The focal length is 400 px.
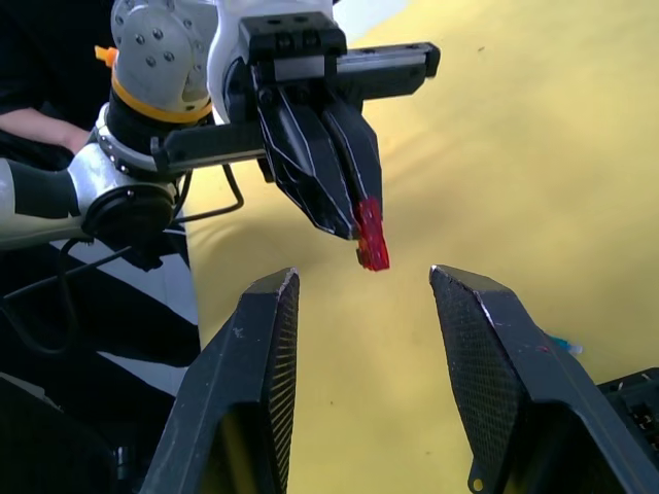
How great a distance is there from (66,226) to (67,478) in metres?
0.168

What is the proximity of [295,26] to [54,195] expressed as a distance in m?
0.228

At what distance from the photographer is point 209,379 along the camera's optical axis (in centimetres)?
6.1

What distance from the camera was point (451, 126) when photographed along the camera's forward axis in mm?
350

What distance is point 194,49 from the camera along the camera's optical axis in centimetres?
21.7

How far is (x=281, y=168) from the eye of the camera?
0.452 ft

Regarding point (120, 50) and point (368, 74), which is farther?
point (120, 50)

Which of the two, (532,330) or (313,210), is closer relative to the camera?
(532,330)

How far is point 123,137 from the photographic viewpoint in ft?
0.872

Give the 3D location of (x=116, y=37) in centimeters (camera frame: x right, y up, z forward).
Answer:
(-11.9, 11.4, 22.4)

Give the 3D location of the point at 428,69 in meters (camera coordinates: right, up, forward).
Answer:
(0.040, 0.072, 0.169)

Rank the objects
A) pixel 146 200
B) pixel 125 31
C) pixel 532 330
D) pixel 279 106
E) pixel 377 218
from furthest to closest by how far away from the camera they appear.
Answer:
pixel 146 200
pixel 125 31
pixel 279 106
pixel 377 218
pixel 532 330

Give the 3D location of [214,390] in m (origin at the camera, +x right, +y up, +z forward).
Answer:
(-0.017, -0.021, 0.059)

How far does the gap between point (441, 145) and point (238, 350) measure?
12.33 inches

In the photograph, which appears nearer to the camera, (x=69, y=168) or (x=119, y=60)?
(x=119, y=60)

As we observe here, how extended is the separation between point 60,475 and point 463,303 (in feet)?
0.992

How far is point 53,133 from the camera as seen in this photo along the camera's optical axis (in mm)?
872

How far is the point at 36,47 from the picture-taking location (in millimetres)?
846

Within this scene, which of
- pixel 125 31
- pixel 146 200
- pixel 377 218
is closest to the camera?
pixel 377 218

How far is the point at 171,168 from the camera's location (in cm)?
15.8

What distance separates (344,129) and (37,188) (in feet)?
0.810

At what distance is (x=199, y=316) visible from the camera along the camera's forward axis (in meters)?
0.359

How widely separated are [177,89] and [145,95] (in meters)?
0.021
